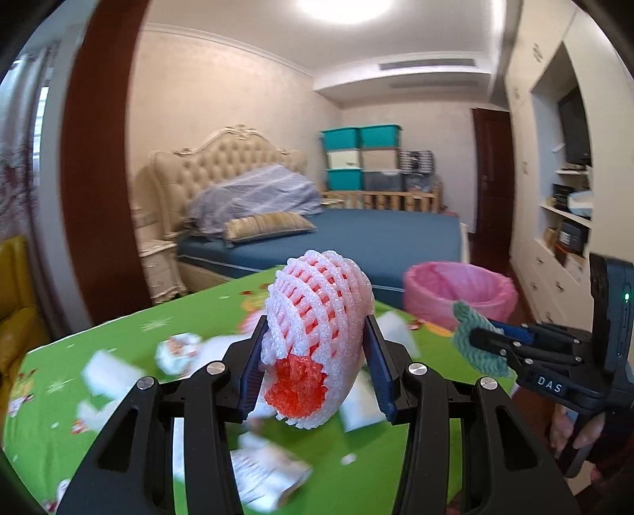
**Question:** Tell me how far it is between the spot at (444, 384) and the spot at (280, 92).
A. 699.1 cm
B. 352.5 cm
C. 89.6 cm
D. 177.7 cm
**Answer:** B

**Question:** How far from the camera would you say the spot at (273, 423) is?
A. 21.9 cm
B. 47.8 cm
C. 10.0 cm
**Answer:** A

**Question:** So which is further, the spot at (115, 325) or the spot at (280, 92)?
A. the spot at (280, 92)
B. the spot at (115, 325)
**Answer:** A

